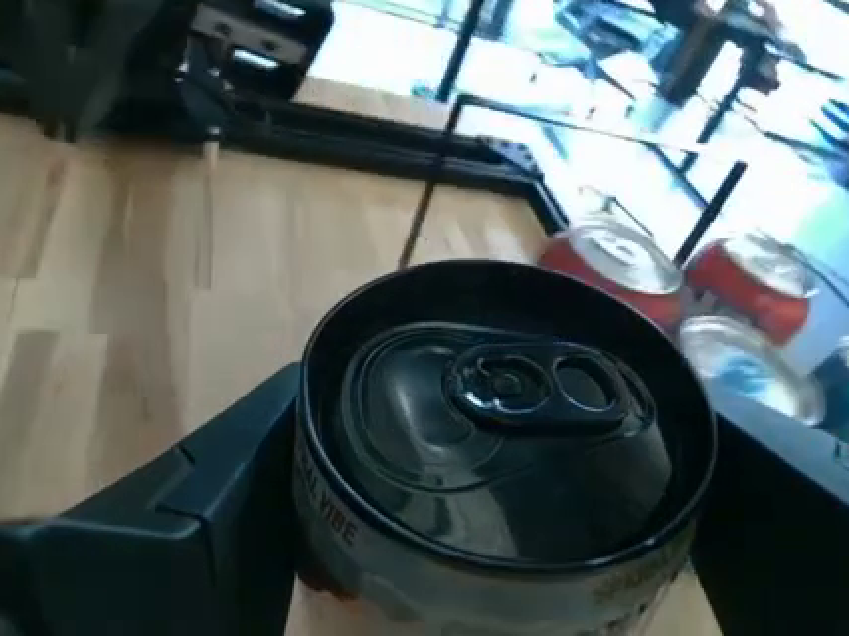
> Pushing the black-topped can at (508, 438) over toward the red Coca-Cola can at (750, 281): right or left, camera view?
Right
> Which direction, left or right, is a sideways-moving arm going if it passes over the black-topped can at (508, 438) before the red Coca-Cola can at (750, 281)?
Right
> If a photographer sorted just the red Coca-Cola can at (750, 281) and the black-topped can at (508, 438) into near and far layers, would the red Coca-Cola can at (750, 281) go in the background or the foreground?
The background
> Suppose the red Coca-Cola can at (750, 281) and the black-topped can at (508, 438) were aligned directly in front of the lens, one behind the other. Which would hide the other, the black-topped can at (508, 438) or the red Coca-Cola can at (750, 281)?
The black-topped can
